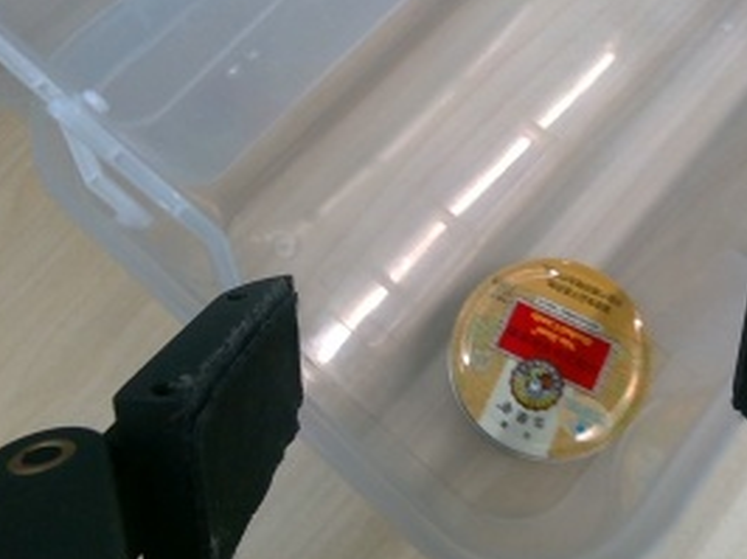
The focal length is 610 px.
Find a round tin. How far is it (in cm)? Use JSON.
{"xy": [551, 349], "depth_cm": 21.1}
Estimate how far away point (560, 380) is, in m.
0.207
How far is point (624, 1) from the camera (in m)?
0.286
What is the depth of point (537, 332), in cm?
21.2
